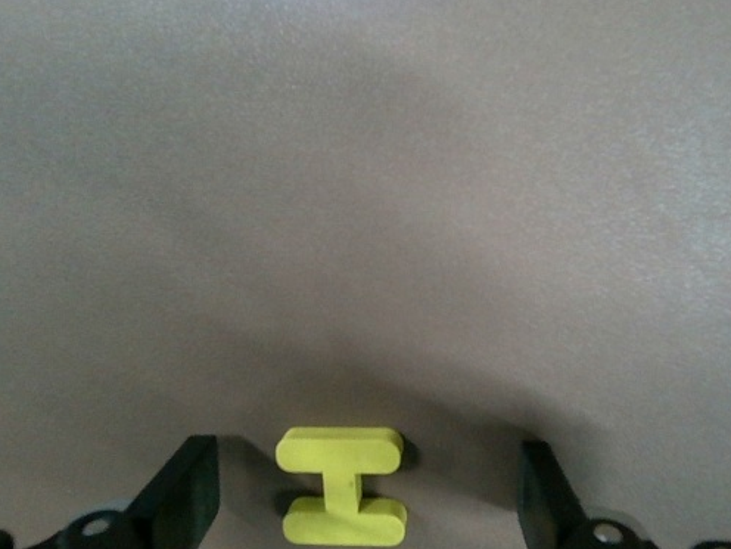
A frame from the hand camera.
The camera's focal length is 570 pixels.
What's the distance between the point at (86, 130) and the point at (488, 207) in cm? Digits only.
10.0
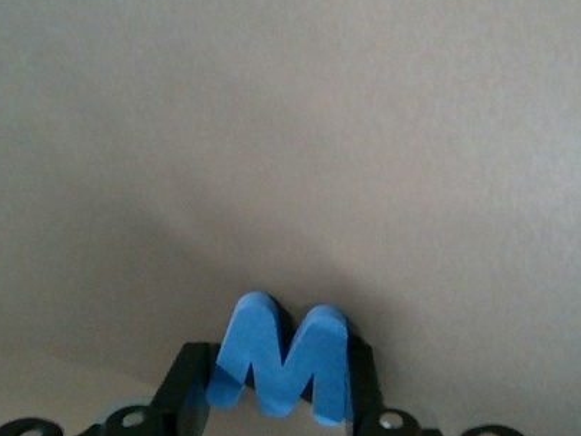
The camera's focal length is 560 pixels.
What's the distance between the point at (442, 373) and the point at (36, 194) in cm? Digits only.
12.2
